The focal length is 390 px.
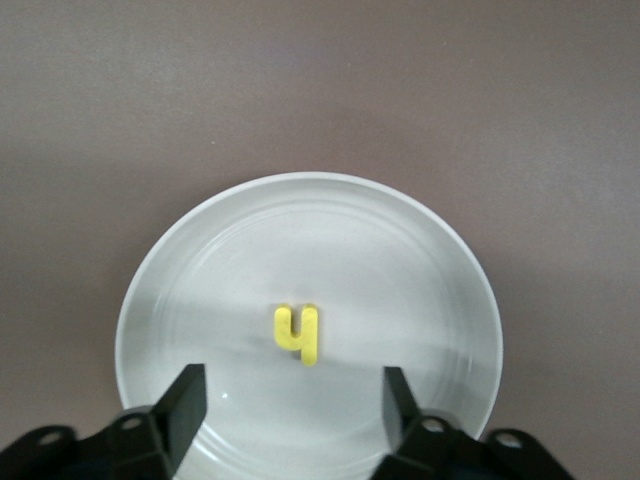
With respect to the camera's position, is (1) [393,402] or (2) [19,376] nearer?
(1) [393,402]

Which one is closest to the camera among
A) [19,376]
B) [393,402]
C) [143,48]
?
[393,402]

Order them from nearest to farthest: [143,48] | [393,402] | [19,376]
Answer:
[393,402], [143,48], [19,376]

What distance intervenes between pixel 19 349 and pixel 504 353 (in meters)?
0.283

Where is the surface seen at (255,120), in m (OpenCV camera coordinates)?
(-0.035, -0.064, 0.203)

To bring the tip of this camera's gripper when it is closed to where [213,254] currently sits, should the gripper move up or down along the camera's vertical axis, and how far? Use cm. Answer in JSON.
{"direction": "up", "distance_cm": 5.3}

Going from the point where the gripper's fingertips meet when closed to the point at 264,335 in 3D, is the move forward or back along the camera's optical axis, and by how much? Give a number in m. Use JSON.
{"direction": "forward", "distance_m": 0.052}

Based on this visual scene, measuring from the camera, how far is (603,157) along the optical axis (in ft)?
0.693

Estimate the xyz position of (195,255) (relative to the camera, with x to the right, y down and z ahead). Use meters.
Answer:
(-0.066, 0.007, 0.200)

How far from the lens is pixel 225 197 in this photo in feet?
0.601

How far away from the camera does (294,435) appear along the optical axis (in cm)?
22.7

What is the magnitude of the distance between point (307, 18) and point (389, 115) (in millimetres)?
64

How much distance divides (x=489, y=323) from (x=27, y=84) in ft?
0.880

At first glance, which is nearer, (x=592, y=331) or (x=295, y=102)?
(x=295, y=102)

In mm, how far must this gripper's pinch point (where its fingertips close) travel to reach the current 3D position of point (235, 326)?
64

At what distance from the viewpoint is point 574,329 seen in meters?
0.227

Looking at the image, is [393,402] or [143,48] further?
[143,48]

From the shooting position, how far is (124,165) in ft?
0.672

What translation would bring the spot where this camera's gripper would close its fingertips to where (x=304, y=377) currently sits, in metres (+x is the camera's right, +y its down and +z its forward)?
(0.000, 0.018, 0.058)

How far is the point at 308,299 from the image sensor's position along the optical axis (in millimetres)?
214

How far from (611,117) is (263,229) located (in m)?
0.197

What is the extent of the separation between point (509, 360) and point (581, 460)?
86mm

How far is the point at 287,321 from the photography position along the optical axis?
0.210 meters

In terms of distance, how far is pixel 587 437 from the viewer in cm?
24.0

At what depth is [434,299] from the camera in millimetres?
212

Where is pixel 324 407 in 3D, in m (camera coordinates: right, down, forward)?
(0.001, 0.097, 0.225)

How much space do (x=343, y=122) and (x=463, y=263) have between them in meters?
0.096
